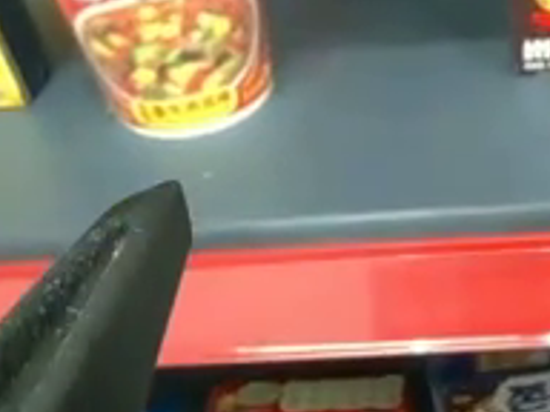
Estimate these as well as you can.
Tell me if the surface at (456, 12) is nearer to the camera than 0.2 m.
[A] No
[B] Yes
[A]
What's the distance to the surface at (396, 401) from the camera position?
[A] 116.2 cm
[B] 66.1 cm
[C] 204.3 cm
[B]
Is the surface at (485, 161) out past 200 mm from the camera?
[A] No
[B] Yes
[B]
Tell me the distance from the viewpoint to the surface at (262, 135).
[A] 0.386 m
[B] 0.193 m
[A]
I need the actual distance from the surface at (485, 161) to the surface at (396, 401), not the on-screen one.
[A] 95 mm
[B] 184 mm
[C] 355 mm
[C]
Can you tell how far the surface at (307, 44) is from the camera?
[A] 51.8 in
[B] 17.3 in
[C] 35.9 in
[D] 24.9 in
[B]
